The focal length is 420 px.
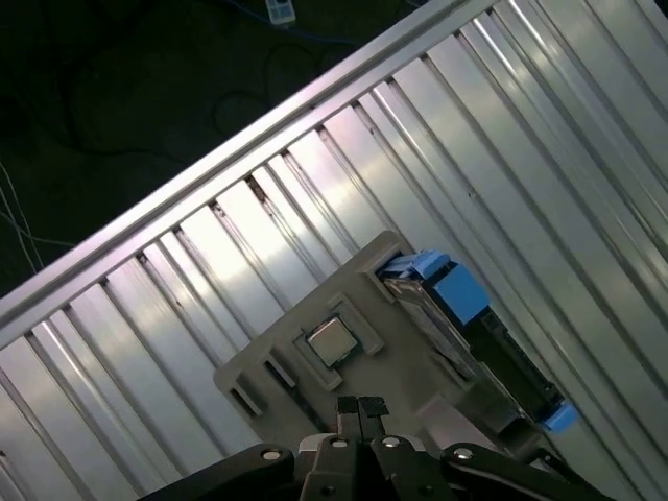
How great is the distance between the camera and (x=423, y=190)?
1.254 ft

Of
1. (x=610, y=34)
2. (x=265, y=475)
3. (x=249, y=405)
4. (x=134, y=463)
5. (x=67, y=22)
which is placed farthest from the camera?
(x=67, y=22)

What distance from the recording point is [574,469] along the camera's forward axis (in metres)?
0.376

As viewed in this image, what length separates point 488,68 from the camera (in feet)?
1.272

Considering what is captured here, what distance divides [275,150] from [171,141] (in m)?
0.955

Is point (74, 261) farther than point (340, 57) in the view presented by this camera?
No

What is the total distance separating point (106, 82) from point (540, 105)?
4.030ft

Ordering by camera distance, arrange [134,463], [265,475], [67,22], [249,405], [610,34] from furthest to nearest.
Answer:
1. [67,22]
2. [610,34]
3. [134,463]
4. [249,405]
5. [265,475]

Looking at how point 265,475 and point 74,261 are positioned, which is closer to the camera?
point 265,475

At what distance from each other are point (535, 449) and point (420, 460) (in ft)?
1.120

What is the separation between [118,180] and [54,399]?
98.0 cm

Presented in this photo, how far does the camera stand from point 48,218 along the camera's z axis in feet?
3.901

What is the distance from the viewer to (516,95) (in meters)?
0.388

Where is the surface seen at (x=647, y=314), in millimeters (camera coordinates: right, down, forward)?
(296, 54, 384)

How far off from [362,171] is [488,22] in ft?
0.621

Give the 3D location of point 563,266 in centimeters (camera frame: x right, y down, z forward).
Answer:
(21.5, 0.9, 38.3)

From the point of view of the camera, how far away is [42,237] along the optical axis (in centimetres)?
118.8

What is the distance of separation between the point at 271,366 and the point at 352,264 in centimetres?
11.1

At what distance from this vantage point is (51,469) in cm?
35.9

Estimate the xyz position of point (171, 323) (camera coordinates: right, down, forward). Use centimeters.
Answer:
(-14.3, 5.9, 36.8)

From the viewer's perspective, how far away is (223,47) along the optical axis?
121.1 centimetres

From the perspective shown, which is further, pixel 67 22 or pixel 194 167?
pixel 67 22

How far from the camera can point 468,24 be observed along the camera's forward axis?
0.387m
